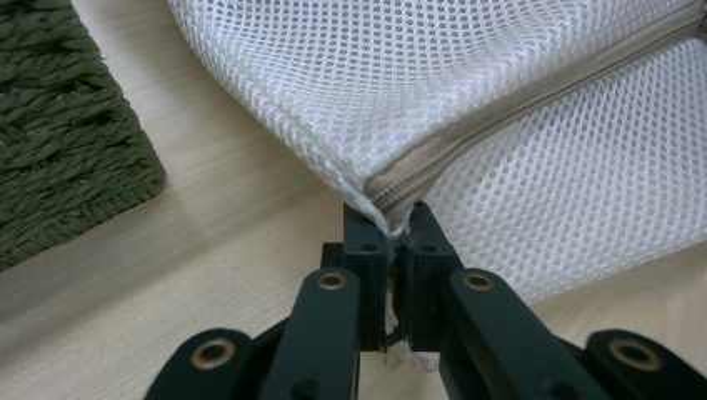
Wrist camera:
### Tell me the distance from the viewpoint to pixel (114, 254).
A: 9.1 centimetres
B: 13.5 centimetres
B

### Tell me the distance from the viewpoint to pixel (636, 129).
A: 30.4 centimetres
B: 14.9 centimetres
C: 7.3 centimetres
B

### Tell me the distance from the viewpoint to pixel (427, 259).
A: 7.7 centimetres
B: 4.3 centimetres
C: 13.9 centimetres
A

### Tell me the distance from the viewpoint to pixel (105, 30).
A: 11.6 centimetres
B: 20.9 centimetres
B

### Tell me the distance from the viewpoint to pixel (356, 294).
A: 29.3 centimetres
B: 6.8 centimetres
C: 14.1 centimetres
B

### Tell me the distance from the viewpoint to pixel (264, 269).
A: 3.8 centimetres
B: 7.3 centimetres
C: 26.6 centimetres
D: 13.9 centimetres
D

